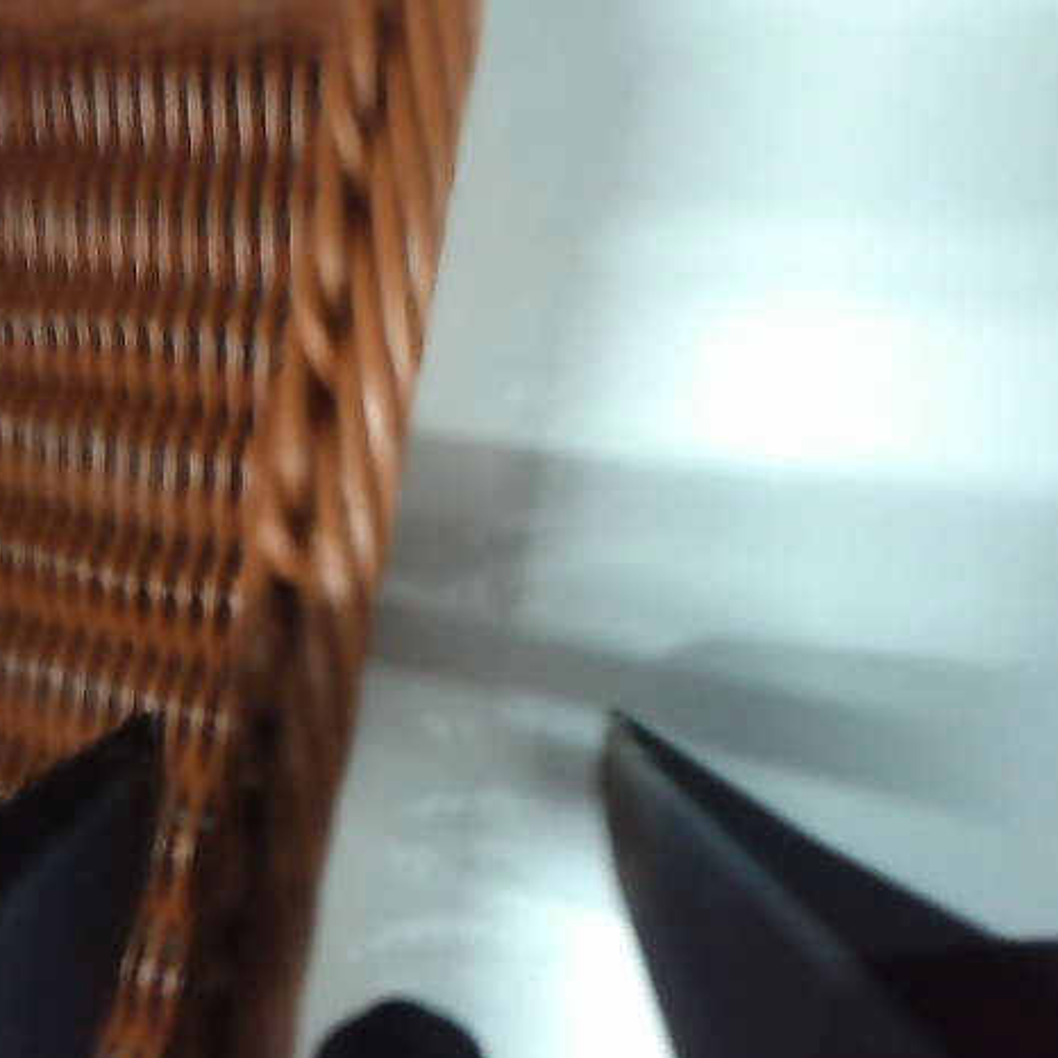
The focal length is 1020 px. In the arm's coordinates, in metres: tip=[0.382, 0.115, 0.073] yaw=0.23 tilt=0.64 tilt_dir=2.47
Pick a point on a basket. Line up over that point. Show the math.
Basket: at (35, 300)
Spot straight below the gripper: (516, 755)
Gap right in the picture ≈ -0.087 m
Gap up in the picture ≈ 0.083 m
Picture right, in the arm's axes = (cos(yaw), sin(yaw)) = (cos(0.23), sin(0.23)) = (0.974, 0.228)
Picture up, in the arm's axes = (-sin(yaw), cos(yaw)) = (-0.228, 0.974)
Move = gap right × picture right + gap up × picture up = -0.087 × (0.974, 0.228) + 0.083 × (-0.228, 0.974) = (-0.104, 0.061) m
New position = tip + move = (0.382, 0.115) + (-0.104, 0.061) = (0.278, 0.176) m
Distance to move = √((-0.104)² + 0.061²) = 0.121 m
Lined up already (within 0.02 m)? 0.121 ≥ 0.02, so no
